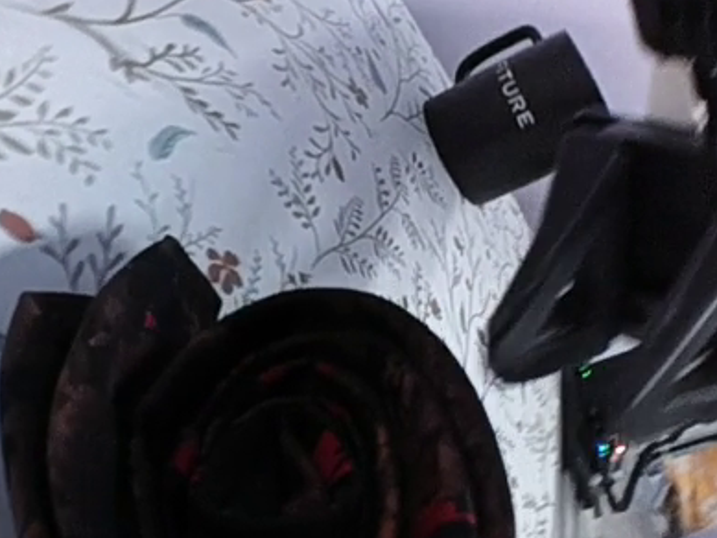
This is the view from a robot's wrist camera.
Query: In the actual world, the surface at (673, 374) is how far from the surface at (598, 433)? No need to be exact.
Result: Looks like 380 mm.
Query: Is it the case that the surface at (581, 487) is closer to the camera than the surface at (128, 6)?
Result: No.
Query: Find the distance between the surface at (699, 527) and the surface at (128, 6). No need to be exact.
Result: ~892 mm
